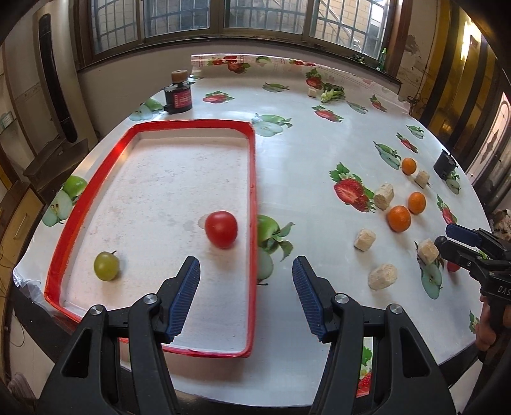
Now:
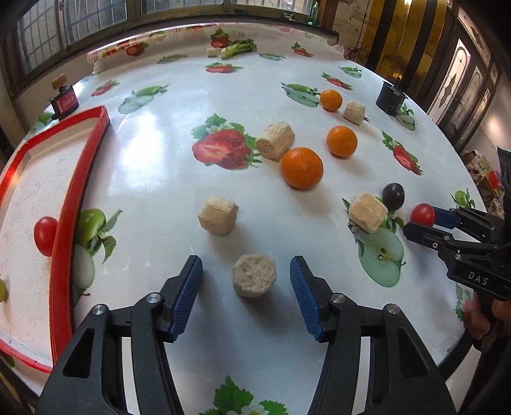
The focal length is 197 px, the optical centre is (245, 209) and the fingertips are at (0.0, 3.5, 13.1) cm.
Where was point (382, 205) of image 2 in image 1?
[436, 248]
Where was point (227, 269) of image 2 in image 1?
[365, 274]
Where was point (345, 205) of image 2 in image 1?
[416, 246]
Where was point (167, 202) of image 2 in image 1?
[326, 225]
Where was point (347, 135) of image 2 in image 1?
[421, 199]
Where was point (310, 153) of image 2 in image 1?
[406, 211]
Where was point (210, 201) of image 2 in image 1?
[366, 231]
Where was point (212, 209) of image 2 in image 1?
[367, 235]
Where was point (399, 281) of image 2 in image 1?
[438, 297]
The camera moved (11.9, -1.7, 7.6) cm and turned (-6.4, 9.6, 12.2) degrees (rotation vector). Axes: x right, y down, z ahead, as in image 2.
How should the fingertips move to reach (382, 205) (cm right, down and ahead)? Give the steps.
Match in image 1: (436, 248)
Lens distortion: noticeable, but triangulation still works here
Corrected for the turn = (436, 248) rotated by (6.4, -9.6, -12.2) degrees = (381, 190)
Disparity in y = 190 - 205 = -15 px
Pixels from centre = 190 - 209 = -19 px
Depth = (focal length * move down - pixels from centre * move ahead) / disparity = (197 * (-1.7) - (-19) * 7.6) / (-15) = (-334.9 - (-144.4)) / (-15) = -190.5 / (-15) = 12.7 cm
Right of the camera ~ 10.7 cm
Down from the camera ~ -0.3 cm
From the fingertips = (right, down, depth) - fingertips = (10.7, -0.3, 12.7) - (0.0, 3.5, 13.1) = (10.7, -3.8, -0.4) cm
Is that point where the fingertips would close? no
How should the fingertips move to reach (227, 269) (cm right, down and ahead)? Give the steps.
Match in image 1: (365, 274)
Lens distortion: too large to triangulate
Depth ~ 12.6 cm
Right of the camera ~ -1.2 cm
Down from the camera ~ 4.0 cm
From the fingertips = (right, down, depth) - fingertips = (-1.2, 4.0, 12.6) - (0.0, 3.5, 13.1) = (-1.2, 0.5, -0.5) cm
Is that point where the fingertips would close? yes
